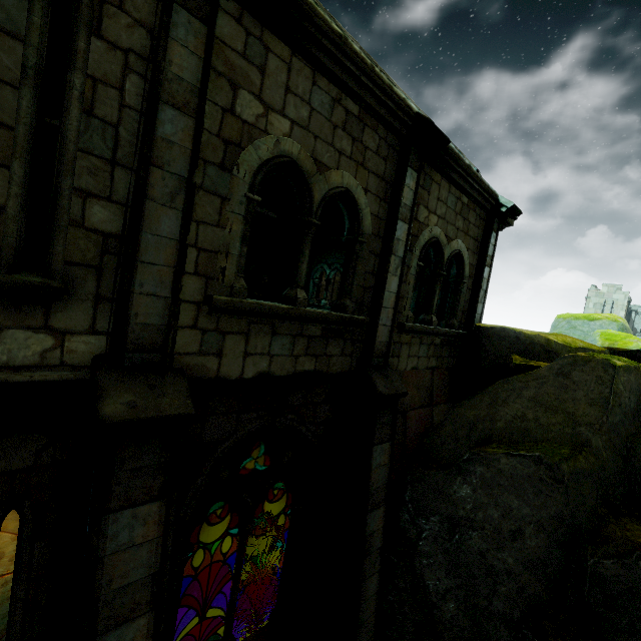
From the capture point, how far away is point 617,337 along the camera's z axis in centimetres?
866

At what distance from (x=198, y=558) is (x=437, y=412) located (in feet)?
21.5

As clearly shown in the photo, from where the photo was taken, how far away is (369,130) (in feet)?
15.8

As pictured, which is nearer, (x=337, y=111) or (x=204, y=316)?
(x=204, y=316)

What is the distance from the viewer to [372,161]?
4.97m

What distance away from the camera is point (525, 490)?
4.93 metres

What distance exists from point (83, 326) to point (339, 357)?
3.37 m

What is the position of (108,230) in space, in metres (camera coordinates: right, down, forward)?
(-1.95, -0.83, 2.95)

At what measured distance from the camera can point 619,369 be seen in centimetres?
523

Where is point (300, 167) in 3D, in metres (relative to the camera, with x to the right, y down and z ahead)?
(-0.25, -1.94, 4.07)

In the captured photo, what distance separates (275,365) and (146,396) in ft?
5.45

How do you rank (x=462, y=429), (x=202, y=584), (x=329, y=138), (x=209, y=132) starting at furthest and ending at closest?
(x=202, y=584), (x=462, y=429), (x=329, y=138), (x=209, y=132)

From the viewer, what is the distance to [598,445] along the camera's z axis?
16.3ft

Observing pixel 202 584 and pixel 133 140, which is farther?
pixel 202 584

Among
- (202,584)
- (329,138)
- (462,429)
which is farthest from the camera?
(202,584)

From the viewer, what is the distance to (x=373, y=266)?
5387mm

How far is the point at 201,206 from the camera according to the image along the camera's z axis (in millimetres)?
3352

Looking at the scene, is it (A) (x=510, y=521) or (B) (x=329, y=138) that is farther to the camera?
(A) (x=510, y=521)

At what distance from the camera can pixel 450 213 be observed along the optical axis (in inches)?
269

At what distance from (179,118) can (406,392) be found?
495cm

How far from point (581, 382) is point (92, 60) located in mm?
7606

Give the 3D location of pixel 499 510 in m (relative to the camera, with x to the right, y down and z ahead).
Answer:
(2.83, 3.01, 5.08)

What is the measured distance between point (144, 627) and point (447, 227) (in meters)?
7.61
